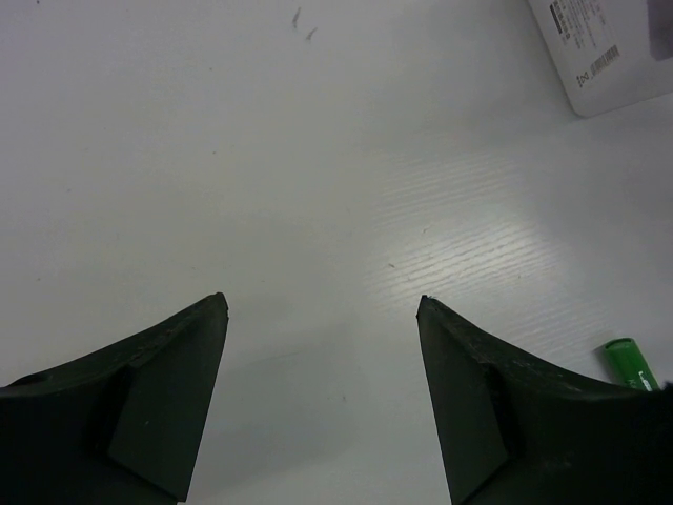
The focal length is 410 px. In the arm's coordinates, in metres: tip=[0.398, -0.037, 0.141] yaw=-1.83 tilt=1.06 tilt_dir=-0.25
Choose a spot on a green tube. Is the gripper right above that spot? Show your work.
Green tube: pixel (629, 367)
Spot straight below the gripper: (333, 317)
Error right in the image ≈ 0.188 m
Error up in the image ≈ -0.035 m
Image right, in the arm's axes = (cos(yaw), sin(yaw)) = (cos(-1.83), sin(-1.83)) = (-0.256, -0.967)
Image up, in the arm's axes = (-sin(yaw), cos(yaw)) = (0.967, -0.256)
Move = error right × image right + error up × image up = 0.188 × (-0.256, -0.967) + (-0.035) × (0.967, -0.256) = (-0.082, -0.173) m
Target = tip + move = (0.398, -0.037) + (-0.082, -0.173) = (0.316, -0.210) m
Distance to move = √((-0.082)² + (-0.173)²) = 0.191 m
Lined up (within 0.02 m)? 0.191 ≥ 0.02, so no
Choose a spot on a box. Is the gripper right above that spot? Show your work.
Box: pixel (611, 46)
Spot straight below the gripper: (333, 317)
Error right in the image ≈ 0.170 m
Error up in the image ≈ 0.156 m
Image right, in the arm's axes = (cos(yaw), sin(yaw)) = (cos(-1.83), sin(-1.83)) = (-0.256, -0.967)
Image up, in the arm's axes = (-sin(yaw), cos(yaw)) = (0.967, -0.256)
Move = error right × image right + error up × image up = 0.170 × (-0.256, -0.967) + 0.156 × (0.967, -0.256) = (0.107, -0.204) m
Target = tip + move = (0.398, -0.037) + (0.107, -0.204) = (0.505, -0.241) m
Distance to move = √(0.107² + (-0.204)²) = 0.230 m
Lined up (within 0.02 m)? 0.230 ≥ 0.02, so no
